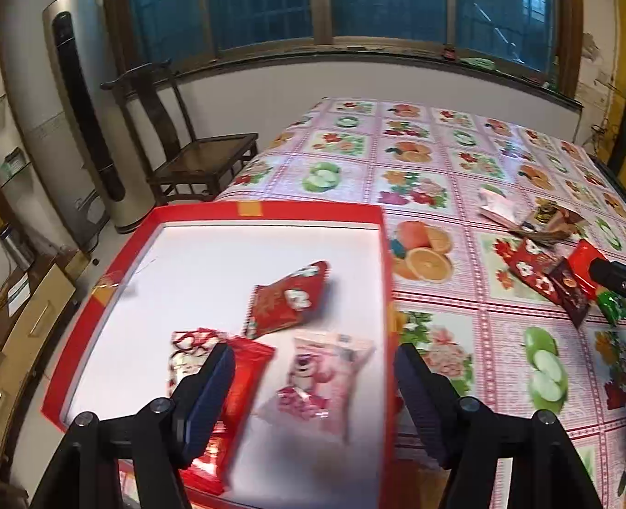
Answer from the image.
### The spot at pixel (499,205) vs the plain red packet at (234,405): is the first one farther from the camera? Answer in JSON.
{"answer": true}

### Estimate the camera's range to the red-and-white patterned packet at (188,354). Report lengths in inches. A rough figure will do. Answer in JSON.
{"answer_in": 6}

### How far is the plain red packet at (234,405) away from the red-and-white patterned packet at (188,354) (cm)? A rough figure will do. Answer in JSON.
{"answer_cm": 4}

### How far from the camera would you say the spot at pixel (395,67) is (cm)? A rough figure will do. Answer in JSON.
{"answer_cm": 107}

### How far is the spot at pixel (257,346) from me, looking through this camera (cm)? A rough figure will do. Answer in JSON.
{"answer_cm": 19}

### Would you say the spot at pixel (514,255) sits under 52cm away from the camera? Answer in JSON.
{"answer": true}

